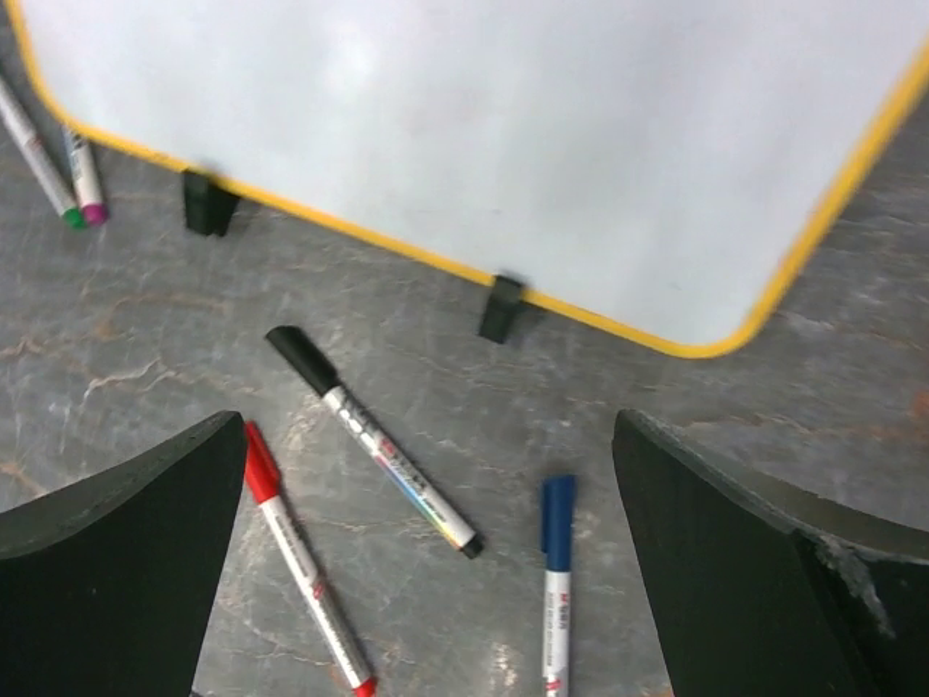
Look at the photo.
Would the right arm have the shorter reach to the yellow strip, if arms stood at the photo's left and right edges?

yes

If a conveyor moved the yellow strip sideways until it reached the gripper, would it carry the yellow strip left or right in the camera image?

left

